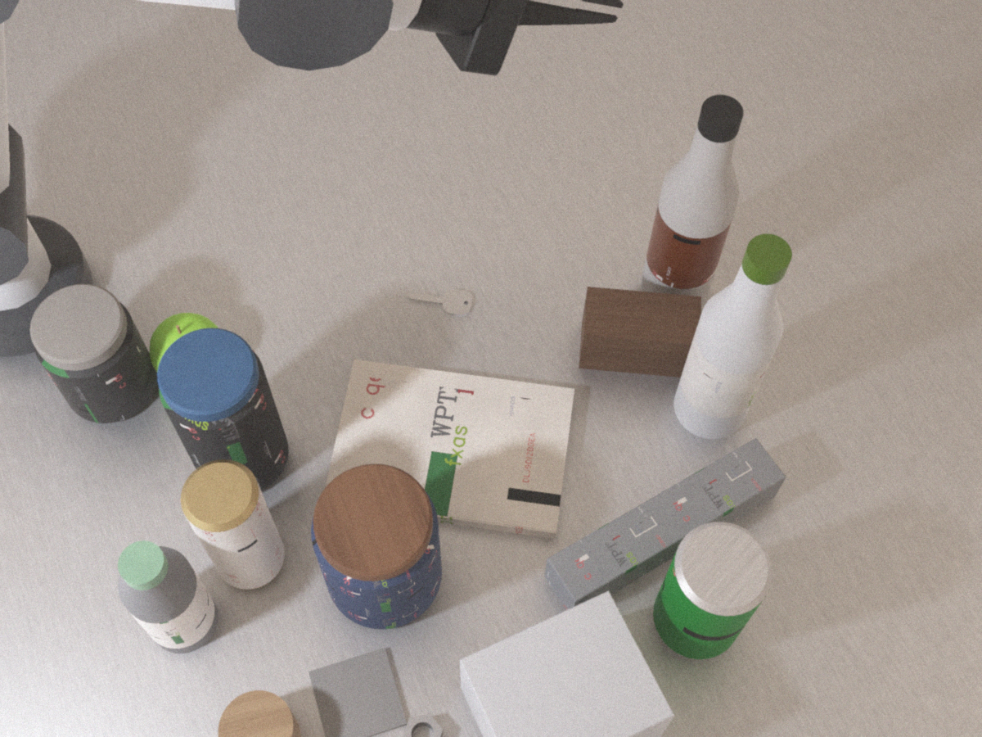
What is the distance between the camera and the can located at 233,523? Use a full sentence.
The estimated depth of the can located at 233,523 from the camera is 81.1 centimeters.

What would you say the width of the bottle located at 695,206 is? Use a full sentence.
The width across the bottle located at 695,206 works out to 5.8 centimeters.

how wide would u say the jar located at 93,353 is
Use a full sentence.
In reality, the jar located at 93,353 is 7.2 centimeters wide.

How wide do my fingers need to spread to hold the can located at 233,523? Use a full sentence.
The can located at 233,523 is roughly 5.0 centimeters across.

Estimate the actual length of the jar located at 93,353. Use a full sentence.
From one end to the other, the jar located at 93,353 is roughly 11.9 centimeters.

